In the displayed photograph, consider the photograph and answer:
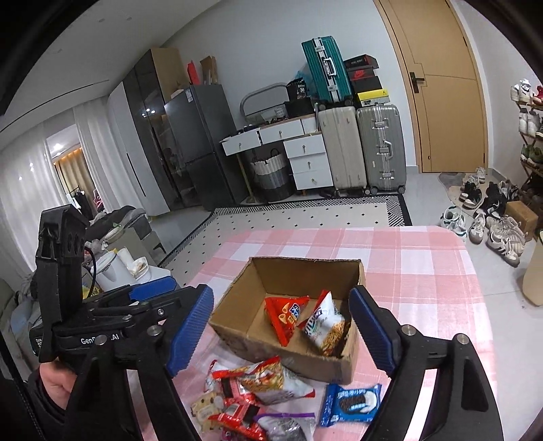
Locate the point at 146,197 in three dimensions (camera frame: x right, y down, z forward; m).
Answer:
(-2.490, -0.705, 3.226)

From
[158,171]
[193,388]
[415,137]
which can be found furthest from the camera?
[158,171]

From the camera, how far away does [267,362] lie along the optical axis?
0.779ft

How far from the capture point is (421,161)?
218.3 cm

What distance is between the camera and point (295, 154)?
6.731 feet

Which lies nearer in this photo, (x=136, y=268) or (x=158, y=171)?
(x=136, y=268)

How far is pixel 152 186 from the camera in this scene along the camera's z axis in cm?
312.5

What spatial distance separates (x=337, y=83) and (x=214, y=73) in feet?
5.69

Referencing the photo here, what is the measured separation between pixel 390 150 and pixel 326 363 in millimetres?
1990

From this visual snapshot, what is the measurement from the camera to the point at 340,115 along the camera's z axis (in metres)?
1.64

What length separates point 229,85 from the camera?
222.2 centimetres

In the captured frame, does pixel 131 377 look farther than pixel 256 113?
No

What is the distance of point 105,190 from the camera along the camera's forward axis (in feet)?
8.79

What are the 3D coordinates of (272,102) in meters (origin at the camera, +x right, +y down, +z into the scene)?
(-0.113, -1.618, 2.170)

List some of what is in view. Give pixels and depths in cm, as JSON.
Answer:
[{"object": "blue cookie pack", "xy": [353, 404], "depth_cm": 20.2}, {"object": "pink checked table", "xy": [424, 258], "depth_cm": 41.6}, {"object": "open cardboard box", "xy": [292, 271], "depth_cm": 39.4}, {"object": "red snack bag", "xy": [285, 314], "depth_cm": 34.8}, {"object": "white snack bag", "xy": [324, 324], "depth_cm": 28.7}]

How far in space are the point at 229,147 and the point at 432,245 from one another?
231.0 centimetres

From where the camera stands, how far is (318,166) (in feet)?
6.72

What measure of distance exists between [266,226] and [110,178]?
10.397 feet
